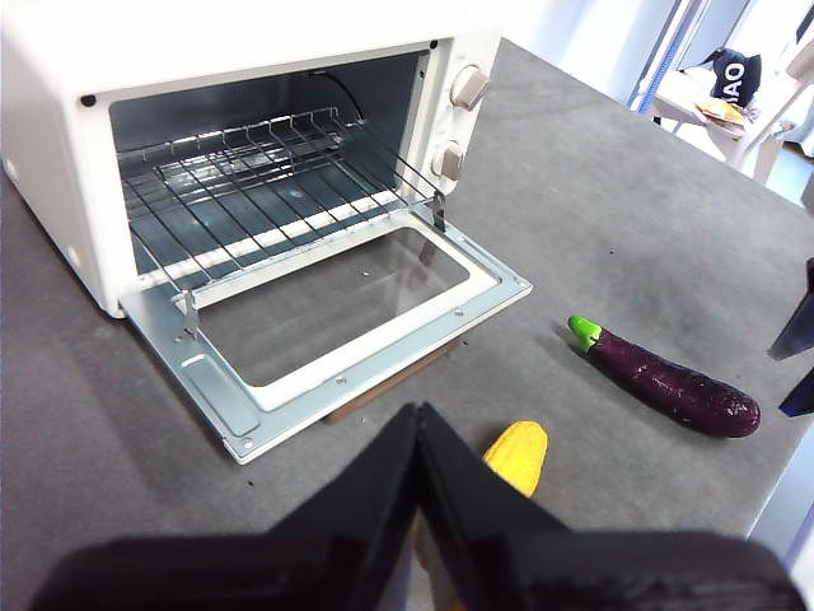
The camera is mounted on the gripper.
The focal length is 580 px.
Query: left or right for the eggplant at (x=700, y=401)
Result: Right
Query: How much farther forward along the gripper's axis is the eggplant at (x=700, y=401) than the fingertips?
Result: 31cm
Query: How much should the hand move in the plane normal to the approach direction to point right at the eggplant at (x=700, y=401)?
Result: 23cm to the right, then 17cm down
